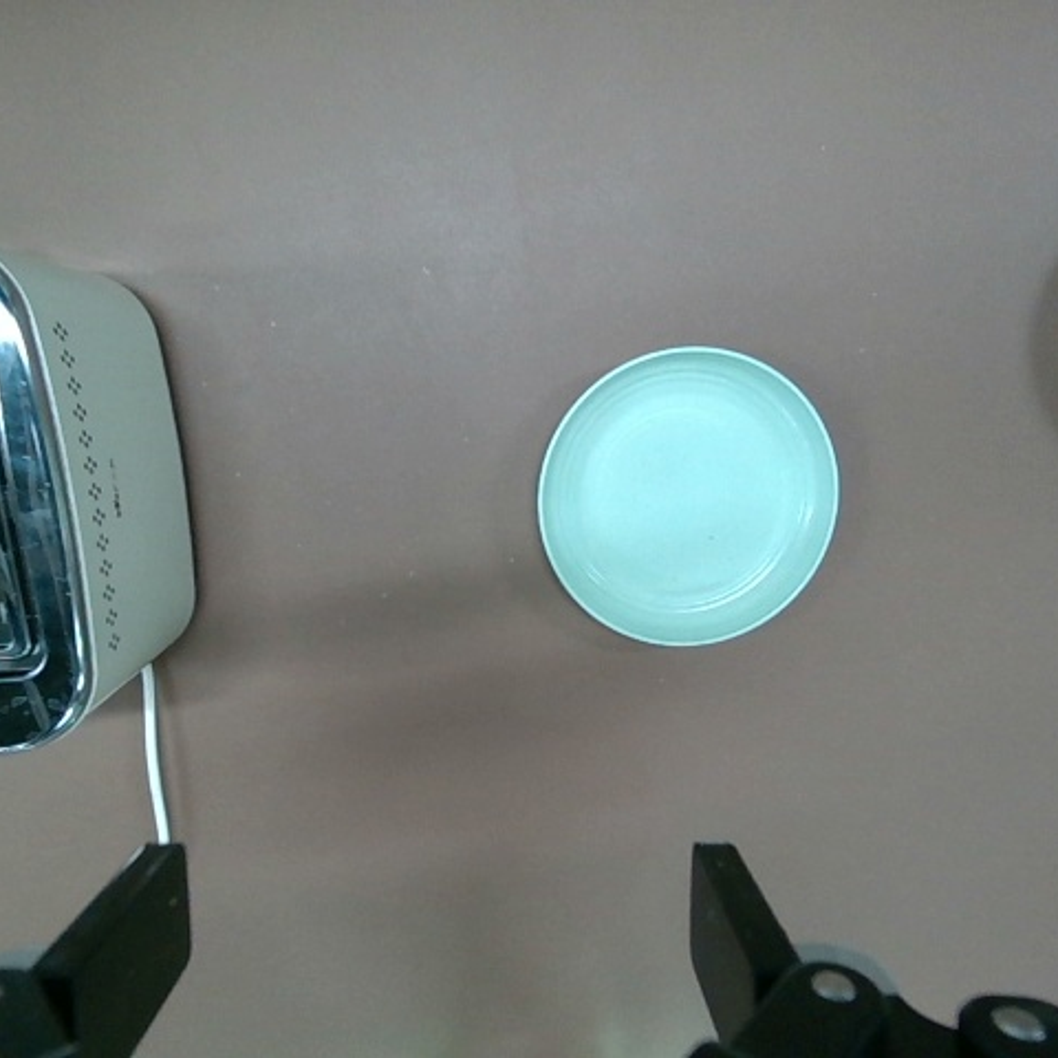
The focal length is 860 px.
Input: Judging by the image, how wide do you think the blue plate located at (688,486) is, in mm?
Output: About 199 millimeters across.
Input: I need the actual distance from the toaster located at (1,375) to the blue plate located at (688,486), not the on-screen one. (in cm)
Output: Roughly 40.6 centimeters.
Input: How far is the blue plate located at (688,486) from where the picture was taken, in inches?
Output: That's 22.8 inches.
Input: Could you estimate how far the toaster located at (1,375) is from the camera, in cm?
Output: Its depth is about 38.4 centimeters.
